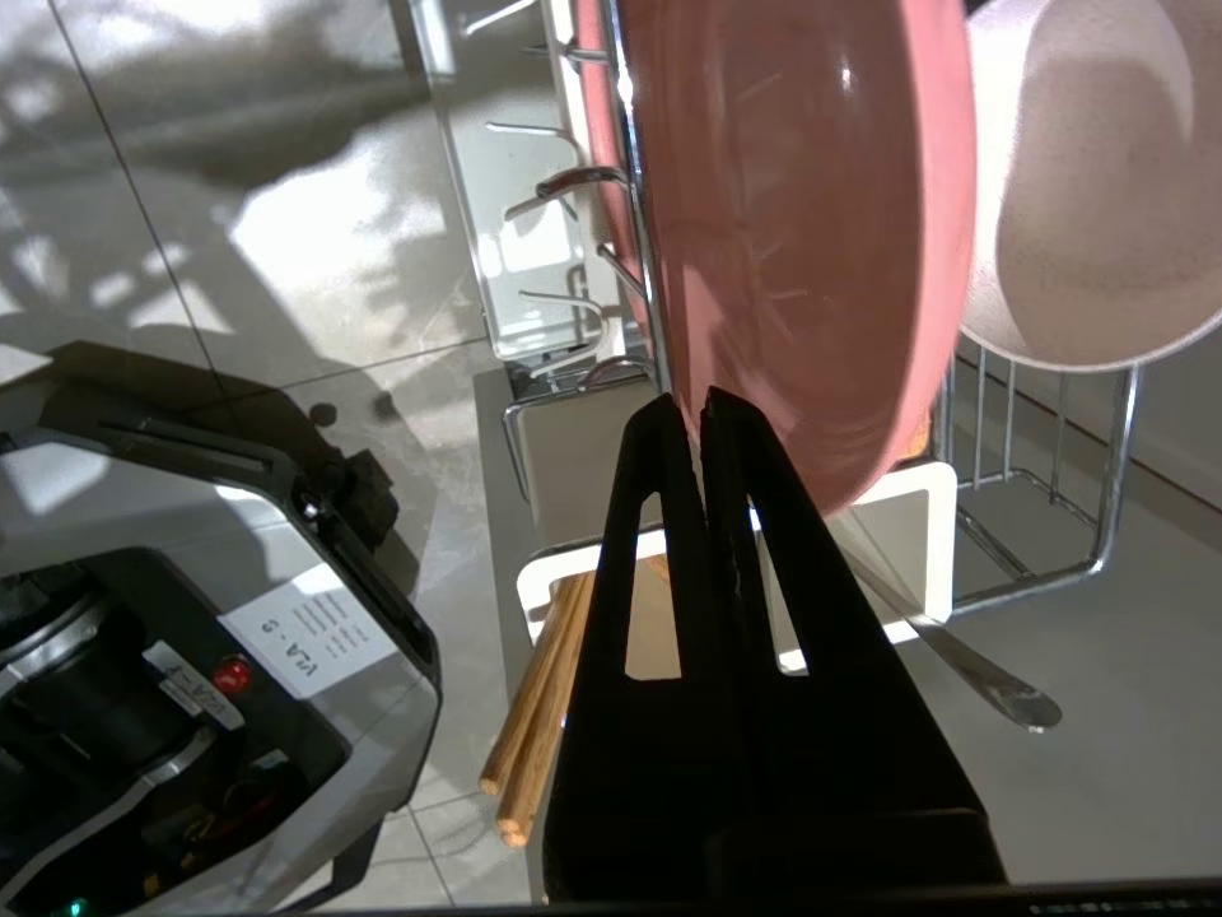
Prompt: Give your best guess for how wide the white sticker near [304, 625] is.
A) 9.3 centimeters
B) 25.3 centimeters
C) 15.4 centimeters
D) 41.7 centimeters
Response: A

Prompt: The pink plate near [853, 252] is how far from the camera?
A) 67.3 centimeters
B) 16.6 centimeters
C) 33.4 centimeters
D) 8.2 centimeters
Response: B

